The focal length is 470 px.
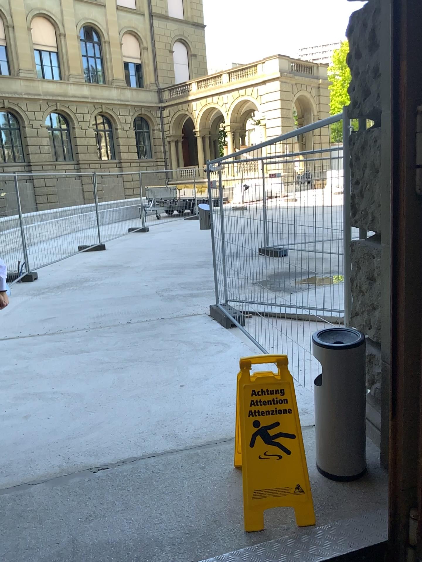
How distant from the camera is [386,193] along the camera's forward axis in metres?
1.49

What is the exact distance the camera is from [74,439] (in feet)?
8.50

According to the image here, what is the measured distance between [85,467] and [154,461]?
0.33 meters

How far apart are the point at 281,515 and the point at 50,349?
3.47 m

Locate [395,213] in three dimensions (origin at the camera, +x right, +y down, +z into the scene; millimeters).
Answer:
(556, -186, 1400)

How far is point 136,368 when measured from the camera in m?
3.82

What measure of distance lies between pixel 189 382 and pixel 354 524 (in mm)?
1749

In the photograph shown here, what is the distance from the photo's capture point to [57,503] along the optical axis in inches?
79.6

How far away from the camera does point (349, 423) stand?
1988mm

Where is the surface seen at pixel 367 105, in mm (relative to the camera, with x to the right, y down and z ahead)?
(629, -680, 1874)

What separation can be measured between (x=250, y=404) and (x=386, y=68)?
4.24ft

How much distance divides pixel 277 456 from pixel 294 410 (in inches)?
7.6

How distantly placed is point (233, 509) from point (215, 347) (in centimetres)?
240

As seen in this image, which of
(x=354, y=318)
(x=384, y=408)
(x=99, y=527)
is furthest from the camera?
(x=354, y=318)

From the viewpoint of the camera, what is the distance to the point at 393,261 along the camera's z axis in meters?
1.42

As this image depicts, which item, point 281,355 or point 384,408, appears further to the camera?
point 281,355

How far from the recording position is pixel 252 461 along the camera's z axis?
183cm

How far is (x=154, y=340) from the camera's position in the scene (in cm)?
475

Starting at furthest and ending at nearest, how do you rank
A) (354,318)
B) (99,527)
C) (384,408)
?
(354,318), (99,527), (384,408)

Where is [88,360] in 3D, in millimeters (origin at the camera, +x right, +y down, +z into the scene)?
(-1105, 772, 4230)

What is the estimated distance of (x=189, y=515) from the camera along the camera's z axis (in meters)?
1.88

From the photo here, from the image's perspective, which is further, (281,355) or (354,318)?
(354,318)
